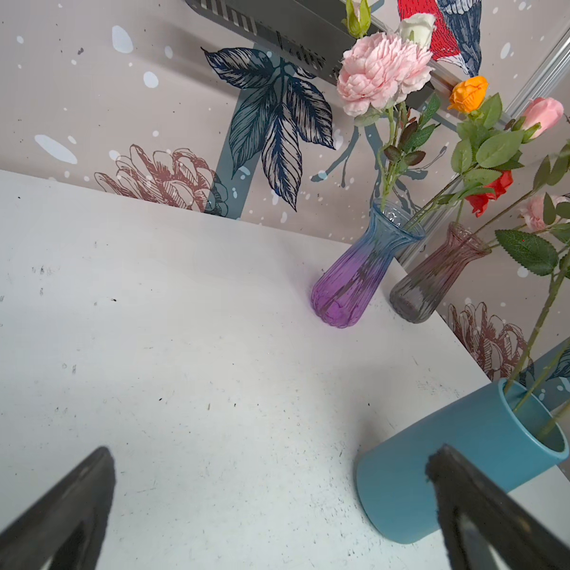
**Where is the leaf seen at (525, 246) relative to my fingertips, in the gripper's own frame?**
Right by 24.2 cm; down by 2.2 cm; forward by 21.7 cm.

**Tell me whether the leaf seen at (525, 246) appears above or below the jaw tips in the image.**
Above.

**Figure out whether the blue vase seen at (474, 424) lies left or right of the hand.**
Right.

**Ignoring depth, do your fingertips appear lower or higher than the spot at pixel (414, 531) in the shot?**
Higher.

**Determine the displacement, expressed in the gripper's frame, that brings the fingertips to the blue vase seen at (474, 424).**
Right by 18.9 cm; down by 15.7 cm; forward by 14.3 cm.

